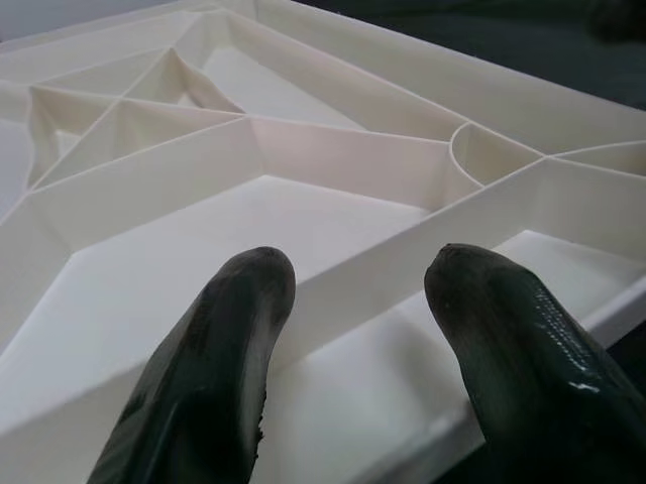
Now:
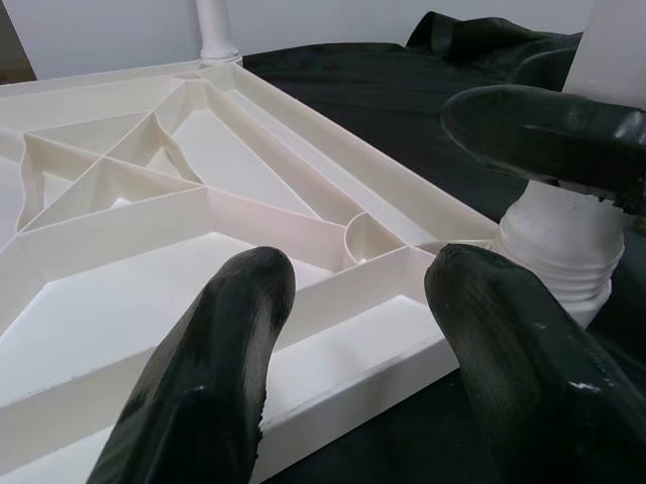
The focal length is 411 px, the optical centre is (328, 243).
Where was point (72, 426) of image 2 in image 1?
hidden
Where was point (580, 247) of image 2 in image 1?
out of view
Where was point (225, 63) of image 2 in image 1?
out of view
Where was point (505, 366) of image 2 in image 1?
on the gripper
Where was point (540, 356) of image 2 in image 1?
on the gripper
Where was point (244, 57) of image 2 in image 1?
out of view
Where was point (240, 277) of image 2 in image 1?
on the gripper
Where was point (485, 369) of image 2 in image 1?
on the gripper
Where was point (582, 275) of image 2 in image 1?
out of view
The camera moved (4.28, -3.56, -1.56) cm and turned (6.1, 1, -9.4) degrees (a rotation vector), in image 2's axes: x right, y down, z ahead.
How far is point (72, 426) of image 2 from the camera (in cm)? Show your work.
Match in image 1: hidden, so can't triangulate
Depth by eye ≈ 12.6 cm
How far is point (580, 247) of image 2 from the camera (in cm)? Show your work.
Match in image 1: out of view, so can't triangulate
Depth by eye ≈ 13.3 cm
